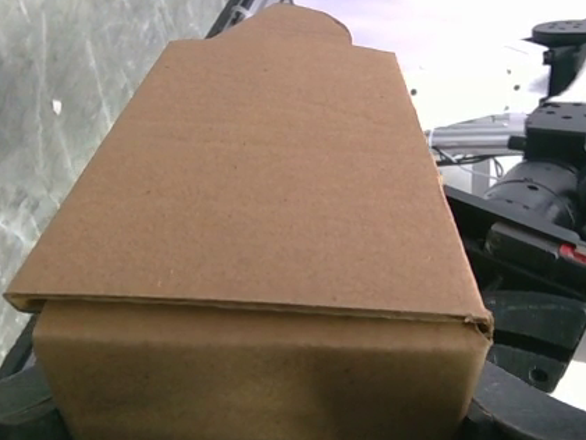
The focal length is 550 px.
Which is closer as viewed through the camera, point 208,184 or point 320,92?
point 208,184

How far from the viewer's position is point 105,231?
0.247 feet

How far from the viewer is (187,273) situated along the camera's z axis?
0.069 meters

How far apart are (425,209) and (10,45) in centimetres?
30.9

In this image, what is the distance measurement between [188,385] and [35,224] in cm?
30.1

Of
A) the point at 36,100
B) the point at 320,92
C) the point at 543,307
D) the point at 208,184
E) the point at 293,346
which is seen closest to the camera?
the point at 293,346

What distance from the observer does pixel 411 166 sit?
94mm

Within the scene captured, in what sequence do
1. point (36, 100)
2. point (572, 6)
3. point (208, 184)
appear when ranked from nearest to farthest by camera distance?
point (208, 184), point (36, 100), point (572, 6)

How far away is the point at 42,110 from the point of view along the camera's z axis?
1.106 feet

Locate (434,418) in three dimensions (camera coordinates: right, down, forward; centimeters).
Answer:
(1.9, 2.7, 7.2)

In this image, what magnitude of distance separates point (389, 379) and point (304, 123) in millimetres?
56

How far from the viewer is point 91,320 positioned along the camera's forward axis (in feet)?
0.213

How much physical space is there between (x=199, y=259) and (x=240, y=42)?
8.9cm

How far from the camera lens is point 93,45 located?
382 millimetres

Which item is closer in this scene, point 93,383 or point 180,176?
point 93,383

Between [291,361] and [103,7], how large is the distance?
0.391 meters

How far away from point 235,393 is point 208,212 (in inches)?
1.04

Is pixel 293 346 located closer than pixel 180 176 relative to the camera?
Yes

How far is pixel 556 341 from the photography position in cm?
21.8

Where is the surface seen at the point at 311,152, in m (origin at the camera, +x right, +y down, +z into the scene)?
(0.003, -0.012, 0.096)

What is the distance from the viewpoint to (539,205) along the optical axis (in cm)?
27.2

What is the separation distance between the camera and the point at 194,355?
0.064 m

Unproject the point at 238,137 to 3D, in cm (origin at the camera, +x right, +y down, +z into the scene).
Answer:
(-1.0, -1.5, 10.0)
